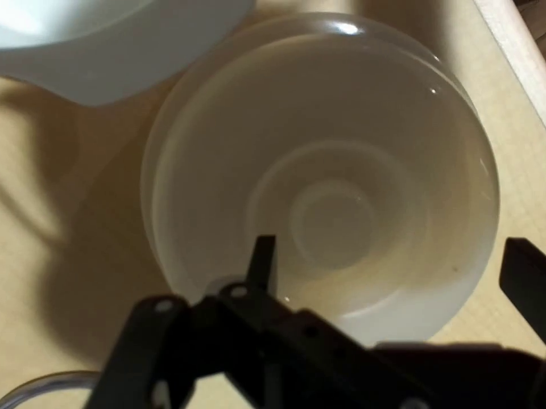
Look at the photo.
In this picture, how far from the camera is the spot at [376, 299] in inches? A rough figure will do. Answer: approximately 8 in
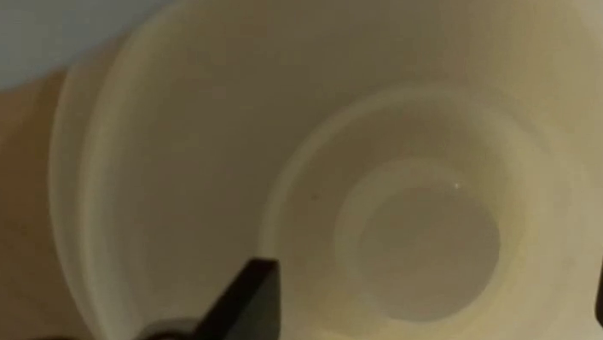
In this picture, how far from the camera is the lid at [426, 254] in inches? A rough figure will do. Answer: approximately 8 in
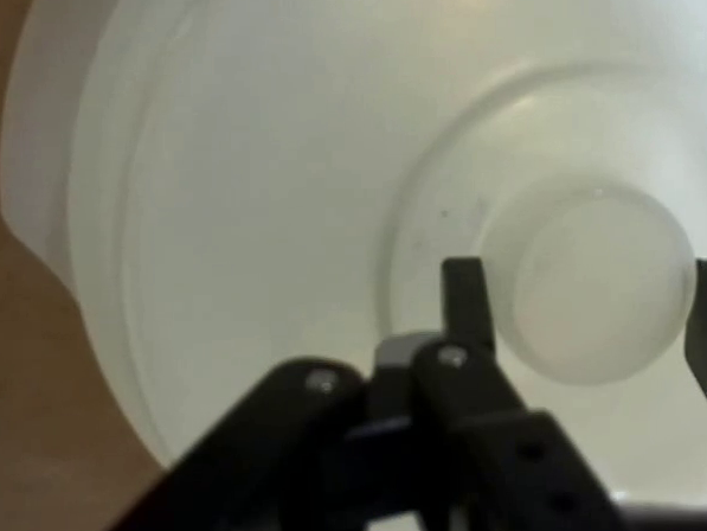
In this picture, how far from the camera is the lid at [277, 147] in inches? A rough figure will do. Answer: approximately 7 in
